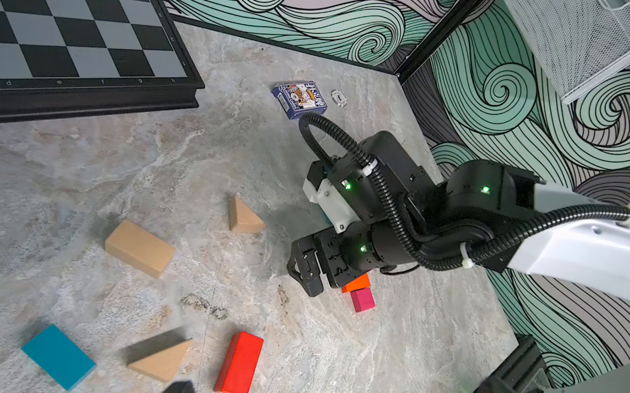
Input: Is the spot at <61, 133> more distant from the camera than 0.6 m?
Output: nope
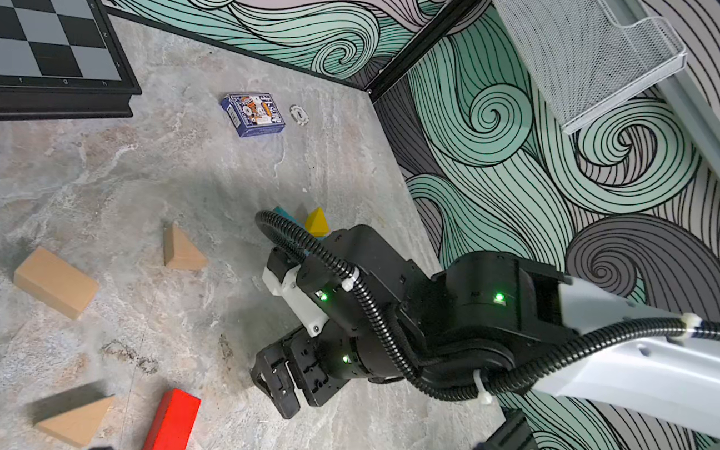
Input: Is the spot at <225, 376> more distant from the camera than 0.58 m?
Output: nope
